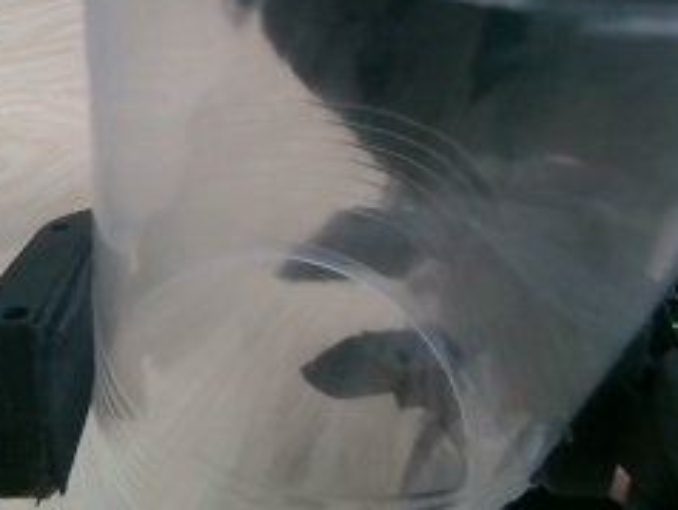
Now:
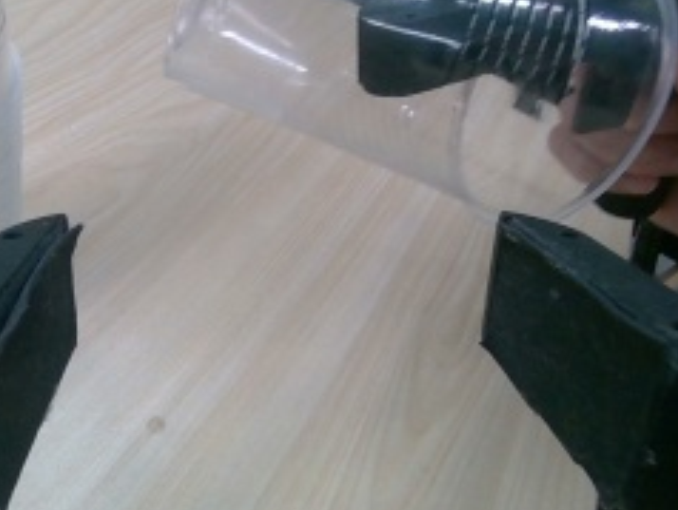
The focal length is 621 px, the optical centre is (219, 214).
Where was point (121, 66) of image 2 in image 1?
[46, 28]
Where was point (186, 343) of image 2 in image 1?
hidden
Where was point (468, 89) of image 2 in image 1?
moved
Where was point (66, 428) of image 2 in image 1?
out of view
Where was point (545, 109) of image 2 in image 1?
moved
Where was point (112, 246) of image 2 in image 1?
out of view
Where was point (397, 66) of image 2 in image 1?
moved
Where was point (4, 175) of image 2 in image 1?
out of view
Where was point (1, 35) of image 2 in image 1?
out of view
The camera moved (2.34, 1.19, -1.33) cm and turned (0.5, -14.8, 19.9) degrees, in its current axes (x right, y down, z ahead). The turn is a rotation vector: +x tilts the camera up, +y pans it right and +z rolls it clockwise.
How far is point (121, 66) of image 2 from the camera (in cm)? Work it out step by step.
Match in image 1: (46, 28)
Lens distortion: small
With the camera's turn undone = (46, 28) rotated by (-0.5, 14.8, -19.9) degrees = (159, 82)
Shift in x = 159 − 121 = 38 px
Pixels from centre = 159 − 219 = -60 px
Depth = (focal length × move right − pixels from centre × move ahead) ÷ shift = (621 × 2.34 − (-60) × (-1.33)) ÷ 38 = (1453.14 − 79.8) ÷ 38 = 1373.34 ÷ 38 = 36.1 cm
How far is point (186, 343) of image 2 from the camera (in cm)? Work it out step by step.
Match in image 1: hidden, so can't triangulate
Depth ≈ 24.2 cm
